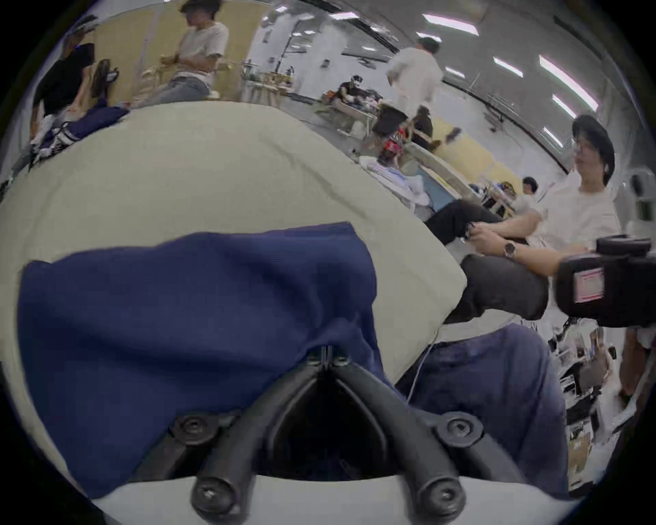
How far into the scene is the spot at pixel (469, 215), counting from the camera, in millimetres? Leave out the unit.
698

Estimate the camera's range to the spot at pixel (260, 154). I need it in millimetres. Leave out the unit.
330

Am I right that the spot at pixel (448, 211) is closer to the camera than the spot at pixel (281, 300), or not?
No

Depth of the spot at pixel (196, 198) from the viewer, in millimetres? Leave out the unit.
202

Is the gap between the camera and the spot at pixel (366, 110) smaller than 5000 millimeters?
Yes

